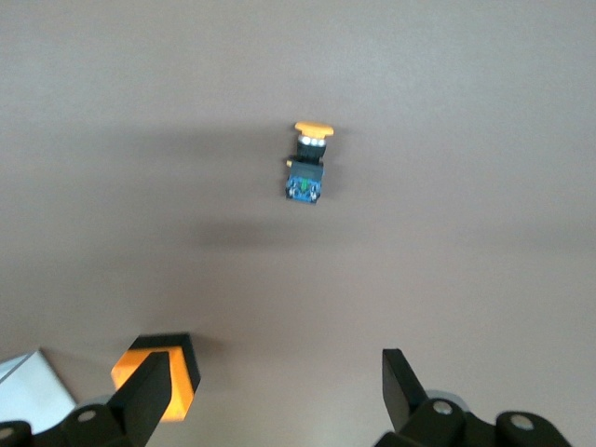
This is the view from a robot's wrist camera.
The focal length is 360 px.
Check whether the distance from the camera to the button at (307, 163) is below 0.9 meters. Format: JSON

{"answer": true}

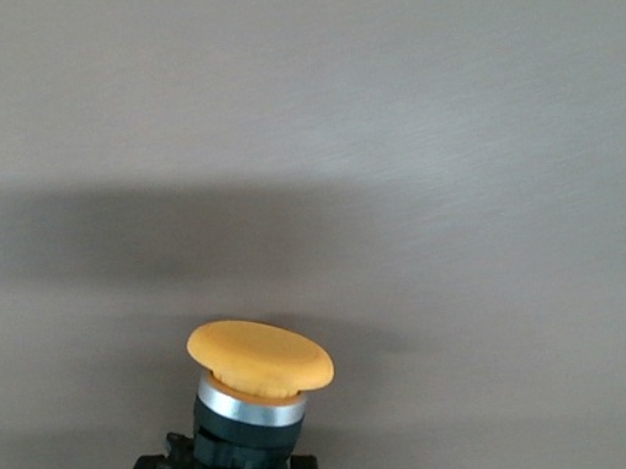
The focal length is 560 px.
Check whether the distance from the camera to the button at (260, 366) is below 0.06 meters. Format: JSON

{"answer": false}

